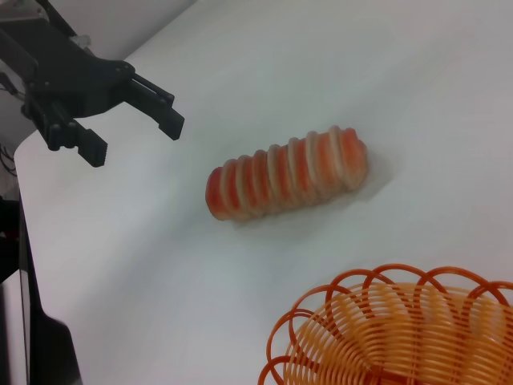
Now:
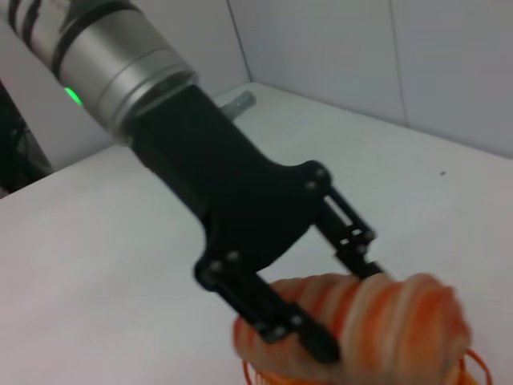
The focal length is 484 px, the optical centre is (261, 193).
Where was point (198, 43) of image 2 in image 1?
out of view
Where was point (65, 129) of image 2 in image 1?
[105, 24]
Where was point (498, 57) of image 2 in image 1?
out of view
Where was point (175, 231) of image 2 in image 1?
[238, 119]
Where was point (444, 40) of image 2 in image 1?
out of view
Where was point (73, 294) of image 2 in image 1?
[152, 196]
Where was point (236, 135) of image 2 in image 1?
moved
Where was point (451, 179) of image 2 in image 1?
out of view
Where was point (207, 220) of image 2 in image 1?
moved
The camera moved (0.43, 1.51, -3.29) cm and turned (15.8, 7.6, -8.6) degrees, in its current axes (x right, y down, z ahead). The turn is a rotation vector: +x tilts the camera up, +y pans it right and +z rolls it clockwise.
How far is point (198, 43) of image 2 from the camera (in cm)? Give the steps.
Same point in image 1: out of view, so can't triangulate
Depth ≈ 98.3 cm
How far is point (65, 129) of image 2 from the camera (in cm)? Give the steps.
Same point in image 1: (105, 24)
Lens distortion: small
Without the rotation = (105, 24) rotated by (-15.8, -7.6, 8.6) degrees = (60, 134)
Shift in x = 60 - 65 = -5 px, too small to triangulate
Depth ≈ 89.9 cm
